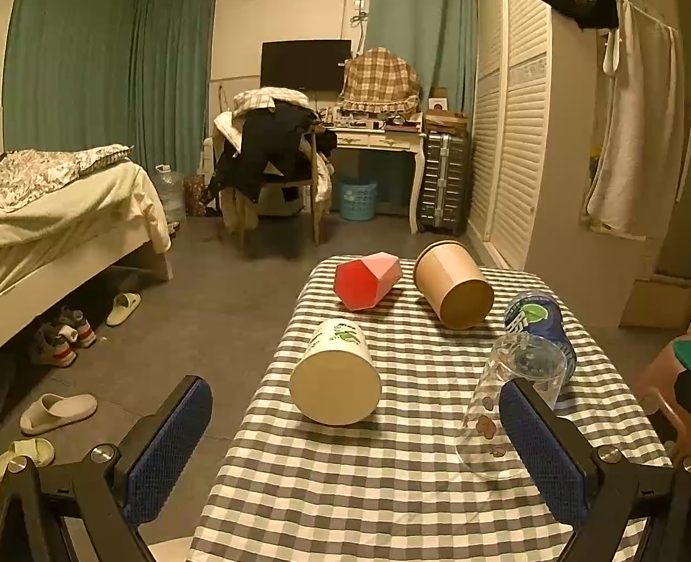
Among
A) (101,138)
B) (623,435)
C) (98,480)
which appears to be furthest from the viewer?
(101,138)

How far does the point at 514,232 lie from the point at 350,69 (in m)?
1.790

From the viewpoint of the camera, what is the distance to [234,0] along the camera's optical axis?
2287mm

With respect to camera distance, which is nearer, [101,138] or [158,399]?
[158,399]

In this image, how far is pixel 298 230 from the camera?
240.7 centimetres

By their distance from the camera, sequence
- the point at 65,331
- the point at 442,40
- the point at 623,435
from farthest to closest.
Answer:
1. the point at 442,40
2. the point at 65,331
3. the point at 623,435

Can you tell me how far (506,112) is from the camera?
1680mm

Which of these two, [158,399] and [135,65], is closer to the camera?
[158,399]

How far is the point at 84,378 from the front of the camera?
36.66 inches

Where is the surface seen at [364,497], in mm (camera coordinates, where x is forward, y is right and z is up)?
(209, 12, -149)

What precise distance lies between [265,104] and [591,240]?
159.4cm

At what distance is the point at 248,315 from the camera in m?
1.397

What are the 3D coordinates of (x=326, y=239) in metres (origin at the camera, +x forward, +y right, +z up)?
(2.273, -0.123, 0.270)

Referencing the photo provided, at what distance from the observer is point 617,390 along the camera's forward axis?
0.929 feet

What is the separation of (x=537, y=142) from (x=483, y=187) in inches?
35.45

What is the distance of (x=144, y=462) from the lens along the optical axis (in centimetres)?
6.4

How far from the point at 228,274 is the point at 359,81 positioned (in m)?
1.750

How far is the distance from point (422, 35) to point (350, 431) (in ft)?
9.505

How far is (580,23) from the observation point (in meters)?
0.818

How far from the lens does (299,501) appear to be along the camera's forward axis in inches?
8.02

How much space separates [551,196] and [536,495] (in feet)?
4.086

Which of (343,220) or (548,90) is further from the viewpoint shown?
(343,220)

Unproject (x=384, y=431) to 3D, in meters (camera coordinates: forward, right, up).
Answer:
(0.267, 0.031, -0.123)
